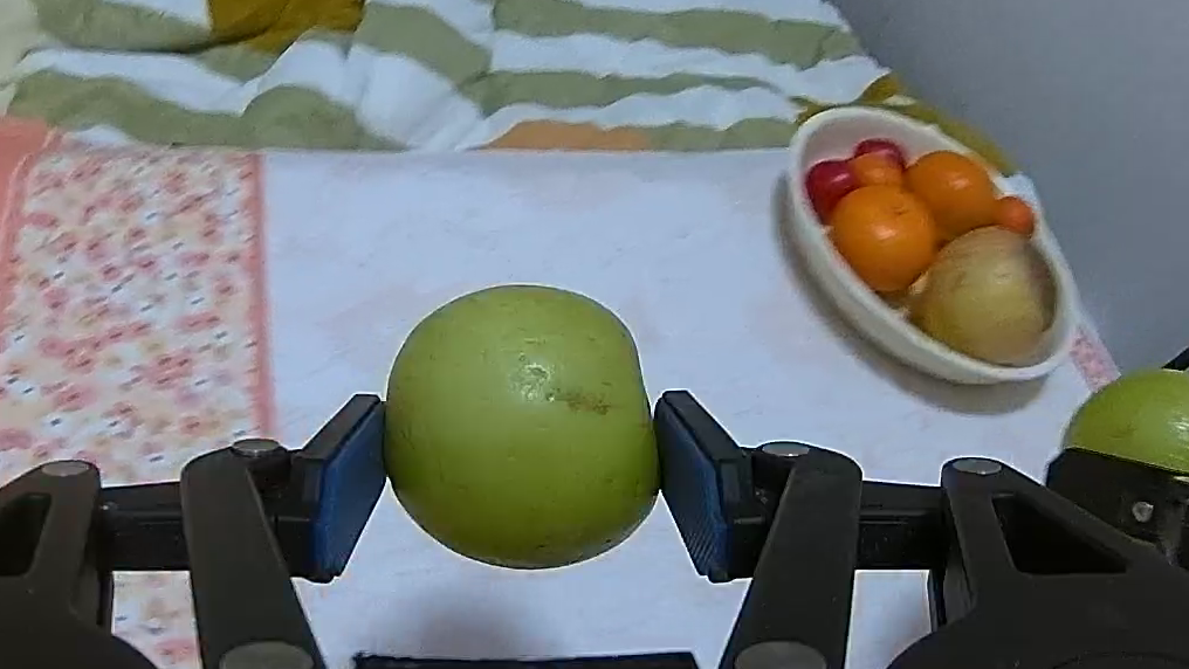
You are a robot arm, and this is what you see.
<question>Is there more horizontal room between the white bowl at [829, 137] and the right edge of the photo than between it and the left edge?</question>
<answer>No</answer>
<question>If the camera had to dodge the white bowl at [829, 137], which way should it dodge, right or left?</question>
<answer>Left</answer>
